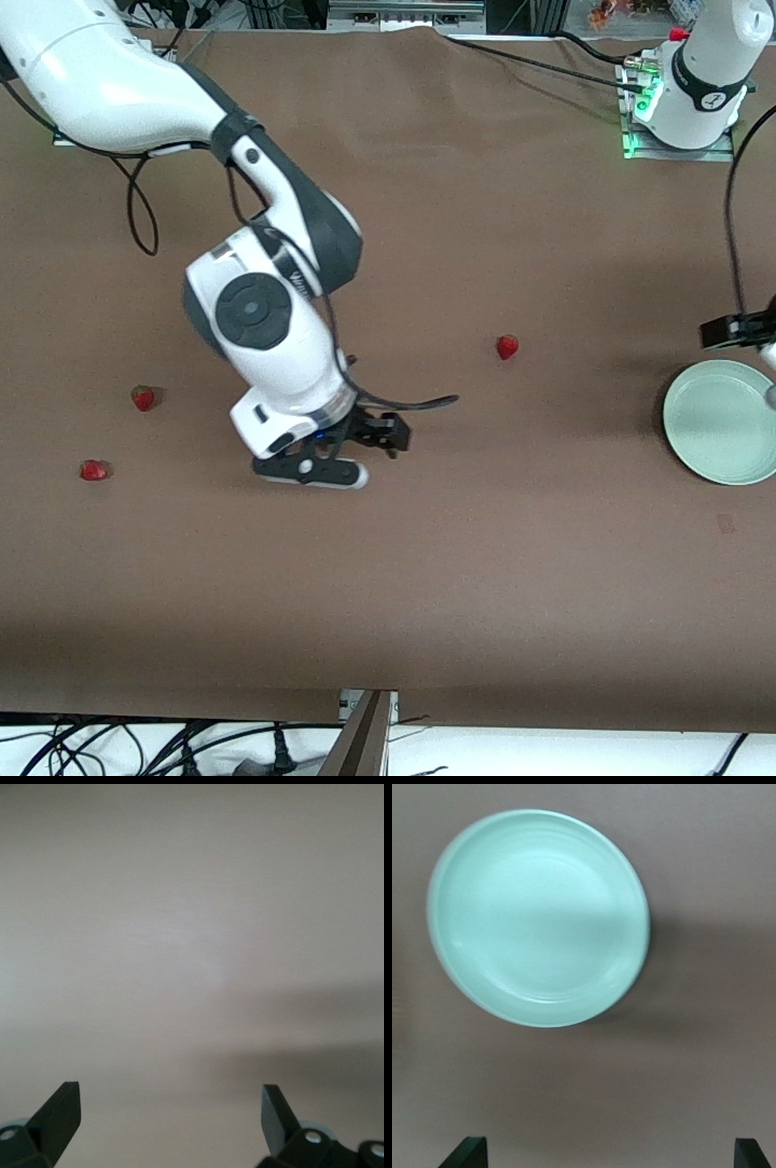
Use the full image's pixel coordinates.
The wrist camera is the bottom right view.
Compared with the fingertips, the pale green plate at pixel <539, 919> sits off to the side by 8.4 centimetres to the left.
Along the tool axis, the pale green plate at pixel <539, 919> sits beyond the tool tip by 24.3 centimetres.
